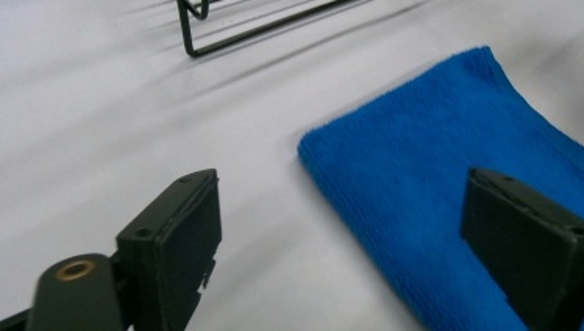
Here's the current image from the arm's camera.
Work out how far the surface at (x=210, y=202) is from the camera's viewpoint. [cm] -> 9.1 centimetres
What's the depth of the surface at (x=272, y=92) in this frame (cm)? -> 19.5 centimetres
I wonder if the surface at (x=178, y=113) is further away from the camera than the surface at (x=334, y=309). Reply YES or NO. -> YES
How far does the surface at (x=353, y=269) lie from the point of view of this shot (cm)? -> 15.1 centimetres
